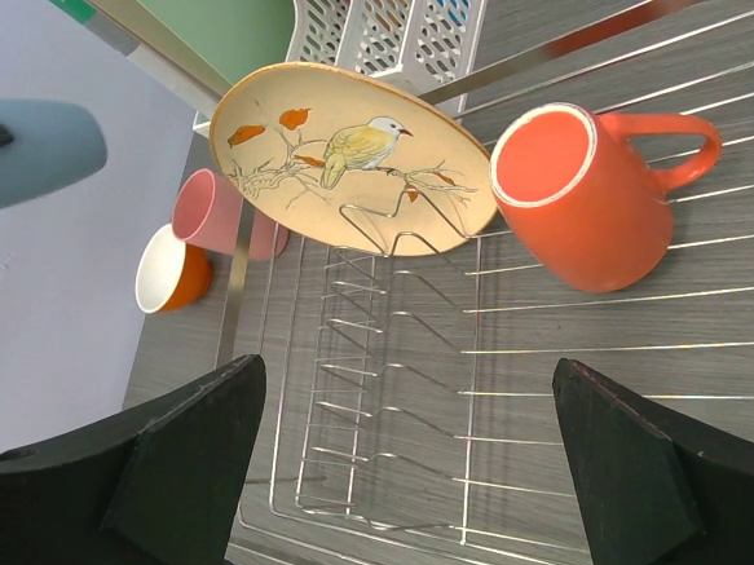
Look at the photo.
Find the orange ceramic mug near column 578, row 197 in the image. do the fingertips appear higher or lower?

Lower

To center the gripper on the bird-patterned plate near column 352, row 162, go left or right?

Left

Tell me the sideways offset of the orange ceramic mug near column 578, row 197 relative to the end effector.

Right by 7.9cm

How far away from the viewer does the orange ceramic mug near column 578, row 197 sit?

23.7cm

